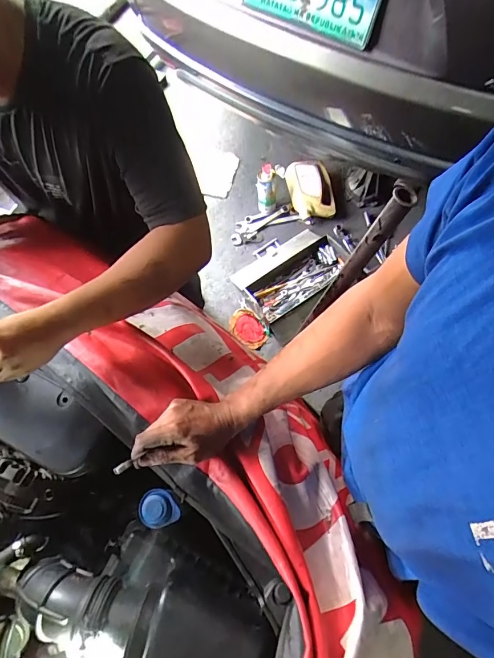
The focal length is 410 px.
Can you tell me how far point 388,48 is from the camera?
1110 millimetres

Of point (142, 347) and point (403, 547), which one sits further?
point (142, 347)

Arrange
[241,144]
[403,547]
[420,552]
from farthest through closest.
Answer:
[241,144]
[403,547]
[420,552]

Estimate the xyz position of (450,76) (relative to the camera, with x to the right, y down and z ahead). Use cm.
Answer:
(53.1, -65.7, 105.7)

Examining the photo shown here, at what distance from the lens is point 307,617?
0.472 metres

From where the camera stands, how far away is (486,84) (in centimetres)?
105.5

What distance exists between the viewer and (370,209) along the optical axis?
200.6 centimetres

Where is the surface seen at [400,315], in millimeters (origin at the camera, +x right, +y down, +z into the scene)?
(172, -16, 456)

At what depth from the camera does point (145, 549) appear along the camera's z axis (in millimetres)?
649

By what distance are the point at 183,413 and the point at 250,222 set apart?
1.644m

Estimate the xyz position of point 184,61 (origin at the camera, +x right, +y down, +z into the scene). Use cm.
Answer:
(-23.7, -101.4, 154.0)

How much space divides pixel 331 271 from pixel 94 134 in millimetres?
1468

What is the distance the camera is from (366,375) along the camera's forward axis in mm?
522

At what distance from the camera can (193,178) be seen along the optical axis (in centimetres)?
61.6

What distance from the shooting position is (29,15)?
19.62 inches

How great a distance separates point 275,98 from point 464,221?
137.6 cm

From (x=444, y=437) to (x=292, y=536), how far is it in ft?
1.025

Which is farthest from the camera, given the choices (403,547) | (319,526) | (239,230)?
(239,230)

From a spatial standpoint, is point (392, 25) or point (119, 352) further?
point (392, 25)

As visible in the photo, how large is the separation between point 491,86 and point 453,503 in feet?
3.940

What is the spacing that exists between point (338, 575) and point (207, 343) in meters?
0.384

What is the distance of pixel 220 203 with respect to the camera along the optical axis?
2.009m

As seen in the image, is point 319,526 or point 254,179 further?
point 254,179
